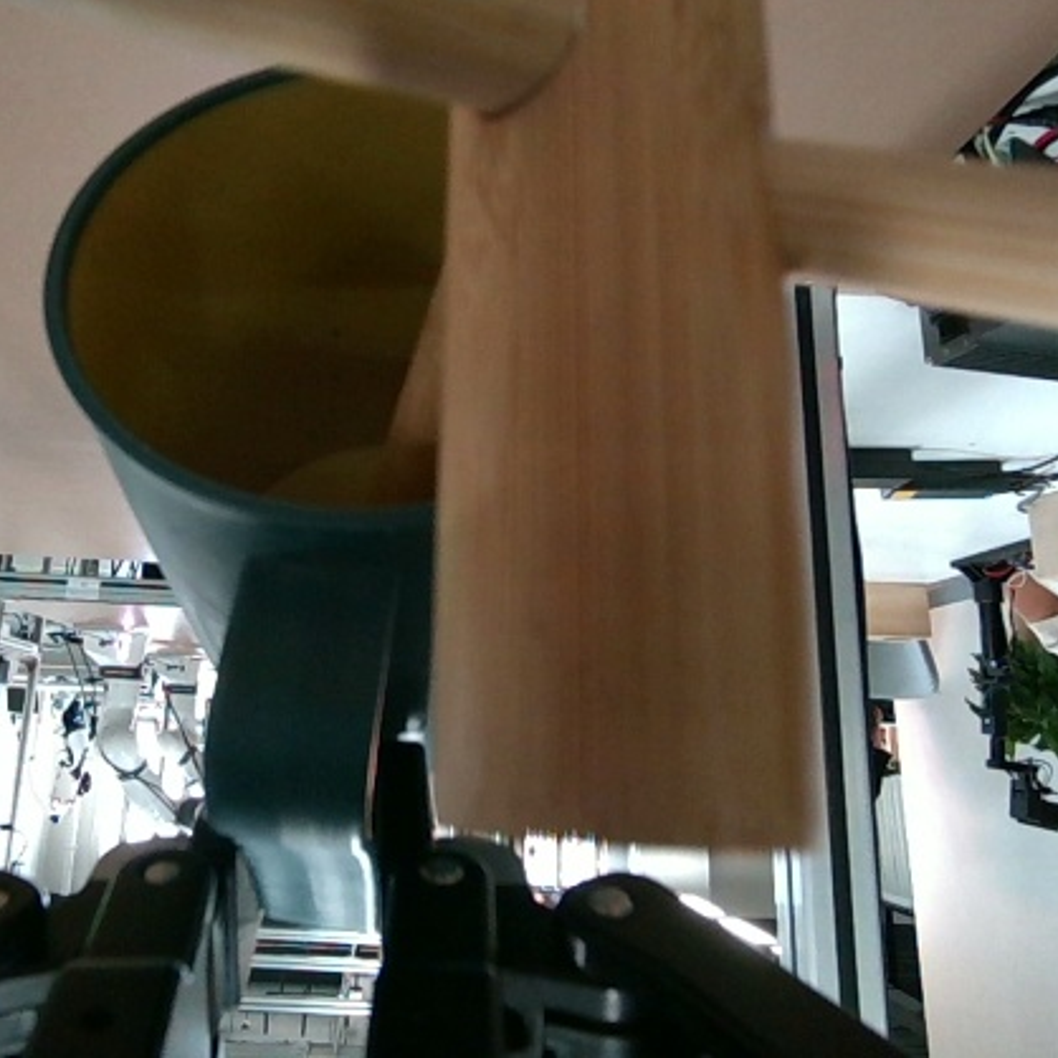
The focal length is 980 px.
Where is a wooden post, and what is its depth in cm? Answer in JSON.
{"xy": [621, 578], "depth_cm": 8.6}
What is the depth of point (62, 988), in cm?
8.9
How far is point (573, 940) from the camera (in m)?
0.107
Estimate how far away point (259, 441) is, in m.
0.186
